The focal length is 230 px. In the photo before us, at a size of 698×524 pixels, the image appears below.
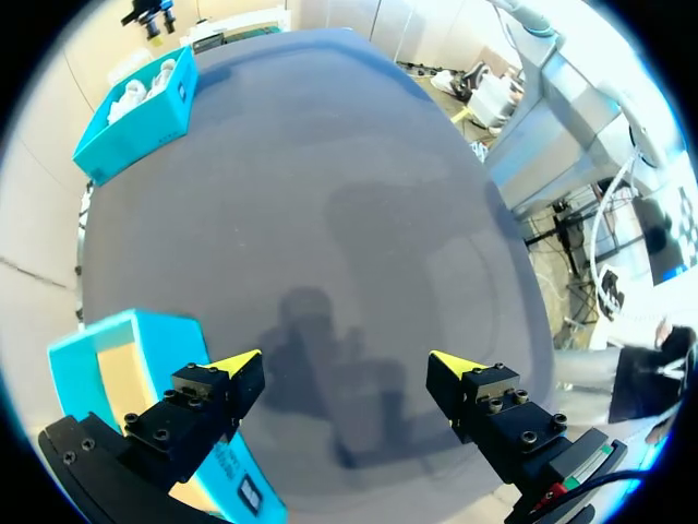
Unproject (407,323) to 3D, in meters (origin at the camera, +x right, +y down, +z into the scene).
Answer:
(0.089, 0.083, 0.326)

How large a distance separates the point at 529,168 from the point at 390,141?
51.9 centimetres

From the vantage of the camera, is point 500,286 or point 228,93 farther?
point 228,93

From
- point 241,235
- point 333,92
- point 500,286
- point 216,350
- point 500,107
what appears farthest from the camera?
point 500,107

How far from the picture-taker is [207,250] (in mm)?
309

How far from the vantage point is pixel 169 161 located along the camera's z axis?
338mm

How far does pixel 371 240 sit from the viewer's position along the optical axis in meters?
0.350

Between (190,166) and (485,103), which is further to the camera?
(485,103)

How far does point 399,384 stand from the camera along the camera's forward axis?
11.83 inches

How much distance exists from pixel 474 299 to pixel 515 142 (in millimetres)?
626

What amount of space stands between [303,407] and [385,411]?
11.8cm

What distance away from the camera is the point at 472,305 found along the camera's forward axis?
0.349 m

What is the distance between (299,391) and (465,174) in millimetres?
512

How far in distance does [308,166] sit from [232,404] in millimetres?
378

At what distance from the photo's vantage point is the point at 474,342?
33.3 cm

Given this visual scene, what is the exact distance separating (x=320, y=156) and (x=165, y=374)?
40.2 centimetres

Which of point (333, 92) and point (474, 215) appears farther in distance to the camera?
point (333, 92)

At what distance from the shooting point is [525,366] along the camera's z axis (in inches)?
13.21

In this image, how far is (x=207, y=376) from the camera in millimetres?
67

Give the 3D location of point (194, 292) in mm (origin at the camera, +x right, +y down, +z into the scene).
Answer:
(-228, 37, 291)

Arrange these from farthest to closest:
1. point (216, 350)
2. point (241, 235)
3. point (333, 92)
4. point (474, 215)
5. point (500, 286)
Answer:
point (333, 92) → point (474, 215) → point (500, 286) → point (241, 235) → point (216, 350)

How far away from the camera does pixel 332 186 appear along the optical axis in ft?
1.202

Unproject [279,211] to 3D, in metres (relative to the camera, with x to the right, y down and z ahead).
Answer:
(-0.105, -0.087, 0.342)
